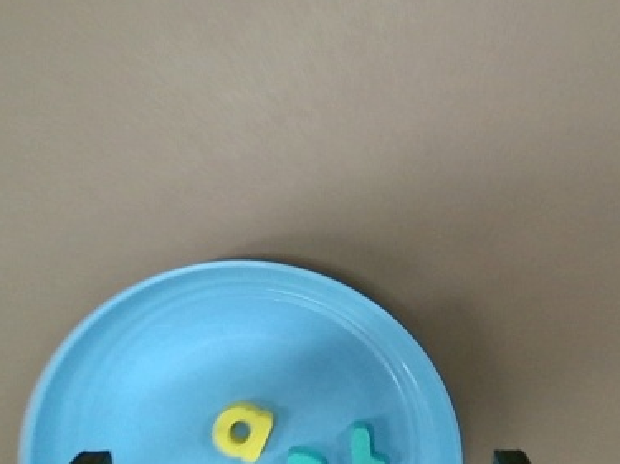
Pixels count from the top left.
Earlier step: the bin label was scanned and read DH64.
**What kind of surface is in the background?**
A plain brownish-tan surface

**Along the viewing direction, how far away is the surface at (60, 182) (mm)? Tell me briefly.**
Roughly 299 millimetres from the viewpoint.

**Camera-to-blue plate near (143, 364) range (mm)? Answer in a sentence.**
It's 304 millimetres away.

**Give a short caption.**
Colorful letter-like pieces on a dish

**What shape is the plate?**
The plate is round, with its lower part cut off by the photo's edge.

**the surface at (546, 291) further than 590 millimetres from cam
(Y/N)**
N

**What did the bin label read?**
DH64

